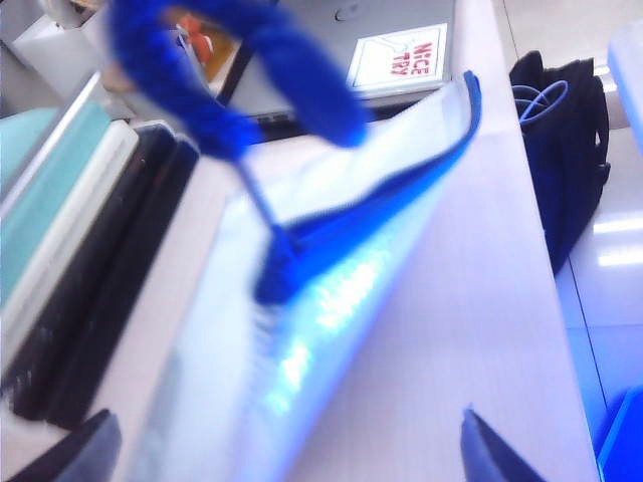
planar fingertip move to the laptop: Right by 0.065 metres and up by 0.029 metres.
